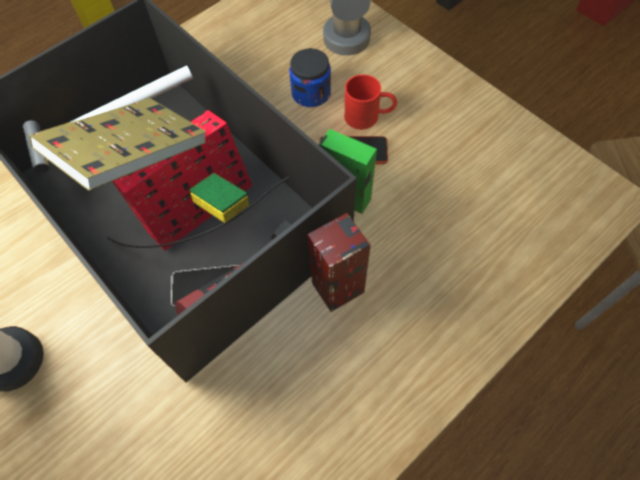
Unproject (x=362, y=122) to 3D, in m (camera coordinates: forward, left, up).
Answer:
(1.163, -0.091, 0.251)

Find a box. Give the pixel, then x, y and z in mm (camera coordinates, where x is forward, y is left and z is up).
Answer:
[338,261], at (823, -28, -32)

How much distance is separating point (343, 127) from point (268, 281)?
17.79 inches

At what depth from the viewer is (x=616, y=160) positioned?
155.5 centimetres

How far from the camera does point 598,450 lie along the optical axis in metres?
1.63

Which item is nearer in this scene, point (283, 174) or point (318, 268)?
point (318, 268)

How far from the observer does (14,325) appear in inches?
39.16

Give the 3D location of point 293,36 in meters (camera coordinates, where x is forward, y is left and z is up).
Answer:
(1.322, 0.064, 0.494)

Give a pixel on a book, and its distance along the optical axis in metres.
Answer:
(117, 142), 0.890 metres

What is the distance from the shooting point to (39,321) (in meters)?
1.00

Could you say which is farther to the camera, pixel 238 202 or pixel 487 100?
pixel 487 100

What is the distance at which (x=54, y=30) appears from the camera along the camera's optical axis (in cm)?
251.7

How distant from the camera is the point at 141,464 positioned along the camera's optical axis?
87.9 centimetres

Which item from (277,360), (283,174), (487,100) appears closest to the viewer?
(277,360)

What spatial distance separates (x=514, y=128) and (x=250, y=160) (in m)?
0.57

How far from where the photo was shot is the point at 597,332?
179.4cm

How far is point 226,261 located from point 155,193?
0.19m

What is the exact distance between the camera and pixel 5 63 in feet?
7.96

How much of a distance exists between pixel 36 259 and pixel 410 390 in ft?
2.45
